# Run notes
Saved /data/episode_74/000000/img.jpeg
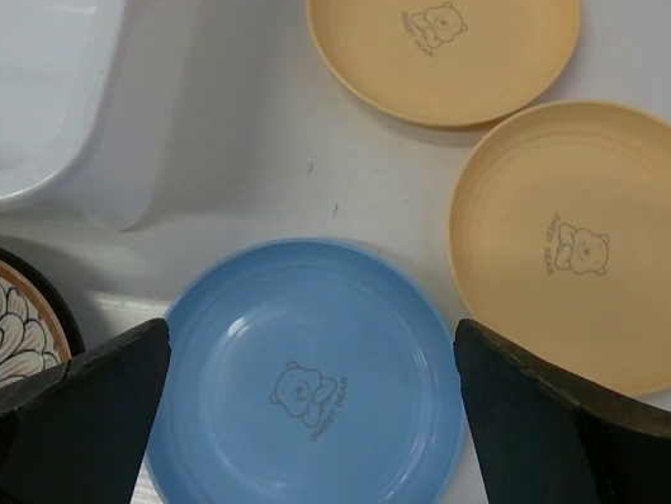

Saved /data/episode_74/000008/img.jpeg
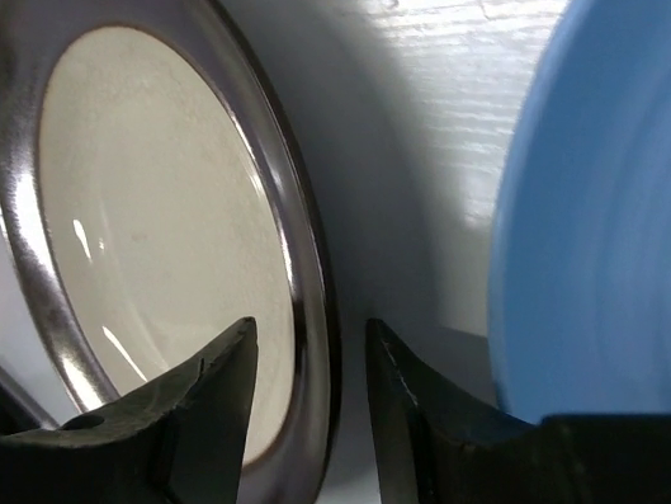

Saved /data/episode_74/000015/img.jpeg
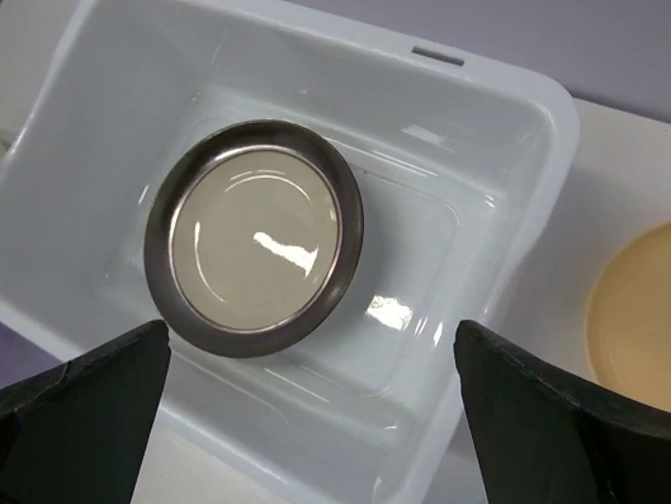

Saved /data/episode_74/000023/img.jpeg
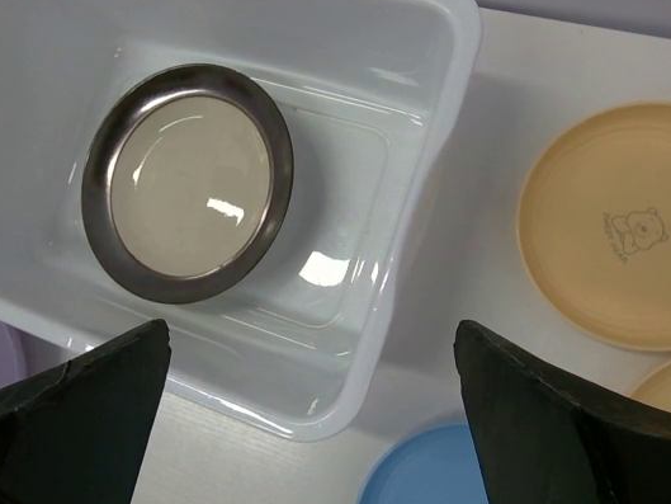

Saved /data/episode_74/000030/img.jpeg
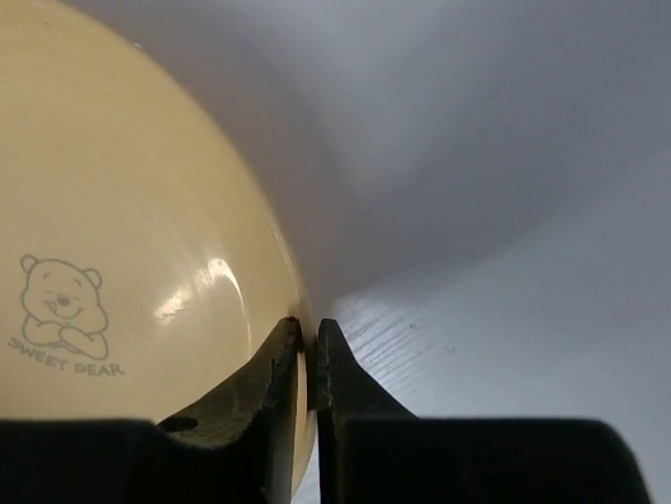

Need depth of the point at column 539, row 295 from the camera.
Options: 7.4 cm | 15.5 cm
15.5 cm
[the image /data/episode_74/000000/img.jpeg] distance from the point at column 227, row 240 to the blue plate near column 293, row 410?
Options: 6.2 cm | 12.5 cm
12.5 cm
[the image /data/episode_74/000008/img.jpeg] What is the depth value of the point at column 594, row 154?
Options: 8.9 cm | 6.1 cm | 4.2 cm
8.9 cm
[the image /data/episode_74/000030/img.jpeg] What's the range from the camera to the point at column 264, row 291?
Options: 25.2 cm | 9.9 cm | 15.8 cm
15.8 cm
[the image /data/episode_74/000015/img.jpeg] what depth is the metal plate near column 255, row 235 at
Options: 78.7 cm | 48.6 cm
48.6 cm
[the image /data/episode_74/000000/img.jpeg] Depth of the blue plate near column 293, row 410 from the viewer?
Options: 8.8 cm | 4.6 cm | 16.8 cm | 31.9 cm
31.9 cm
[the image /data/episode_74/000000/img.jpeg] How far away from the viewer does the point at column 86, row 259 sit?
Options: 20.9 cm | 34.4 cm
34.4 cm
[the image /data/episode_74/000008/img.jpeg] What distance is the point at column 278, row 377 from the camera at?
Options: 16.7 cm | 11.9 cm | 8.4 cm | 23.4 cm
16.7 cm
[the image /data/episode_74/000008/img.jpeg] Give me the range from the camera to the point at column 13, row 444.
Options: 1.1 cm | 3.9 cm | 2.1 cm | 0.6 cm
3.9 cm
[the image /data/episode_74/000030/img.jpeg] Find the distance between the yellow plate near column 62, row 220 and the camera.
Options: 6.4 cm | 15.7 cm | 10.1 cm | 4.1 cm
15.7 cm
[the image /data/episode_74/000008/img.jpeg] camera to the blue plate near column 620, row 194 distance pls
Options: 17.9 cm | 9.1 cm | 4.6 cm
9.1 cm
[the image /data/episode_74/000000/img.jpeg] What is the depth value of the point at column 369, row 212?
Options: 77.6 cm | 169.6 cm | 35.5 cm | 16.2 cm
35.5 cm
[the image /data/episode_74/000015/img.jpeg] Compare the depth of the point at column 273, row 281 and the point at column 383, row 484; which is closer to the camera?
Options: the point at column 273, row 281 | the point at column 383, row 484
the point at column 383, row 484
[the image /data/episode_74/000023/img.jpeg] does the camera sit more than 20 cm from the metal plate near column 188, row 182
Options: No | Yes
Yes
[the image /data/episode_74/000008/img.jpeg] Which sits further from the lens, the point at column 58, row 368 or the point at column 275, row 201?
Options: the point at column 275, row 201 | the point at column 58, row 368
the point at column 58, row 368
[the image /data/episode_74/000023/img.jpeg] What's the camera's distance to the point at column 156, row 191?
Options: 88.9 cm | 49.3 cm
49.3 cm
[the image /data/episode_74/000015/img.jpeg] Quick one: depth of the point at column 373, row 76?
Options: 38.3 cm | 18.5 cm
38.3 cm
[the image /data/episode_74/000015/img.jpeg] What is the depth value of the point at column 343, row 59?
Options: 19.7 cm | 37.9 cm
37.9 cm
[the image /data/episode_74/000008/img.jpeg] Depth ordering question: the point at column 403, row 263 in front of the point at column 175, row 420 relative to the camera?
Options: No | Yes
No
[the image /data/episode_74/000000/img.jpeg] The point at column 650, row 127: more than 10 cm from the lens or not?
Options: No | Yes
Yes
